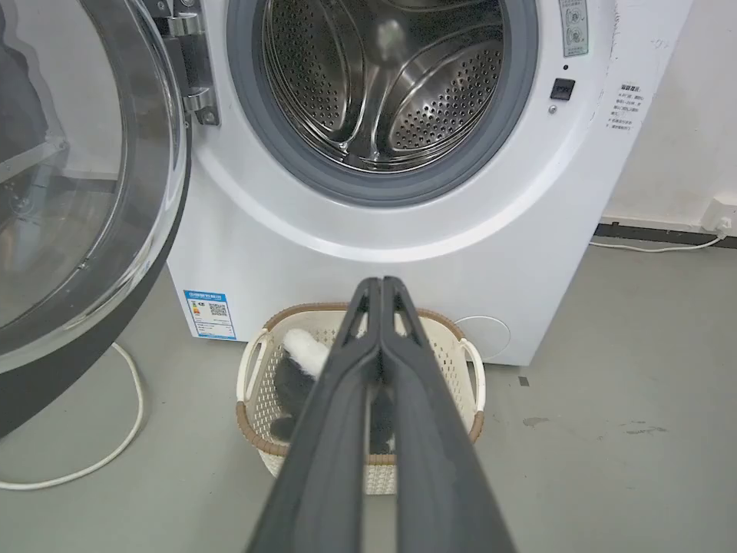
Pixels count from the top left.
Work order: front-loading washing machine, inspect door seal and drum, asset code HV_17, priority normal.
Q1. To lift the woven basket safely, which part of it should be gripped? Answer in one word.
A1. Handles

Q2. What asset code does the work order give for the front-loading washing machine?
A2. HV_17

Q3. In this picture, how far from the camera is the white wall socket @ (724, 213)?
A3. 96.3 cm

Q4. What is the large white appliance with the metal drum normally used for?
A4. It is normally used for washing clothes and other laundry.

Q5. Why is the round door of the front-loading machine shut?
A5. The round door is not shut; it is swung open to the left.

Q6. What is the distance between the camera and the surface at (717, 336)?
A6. 77.4 cm

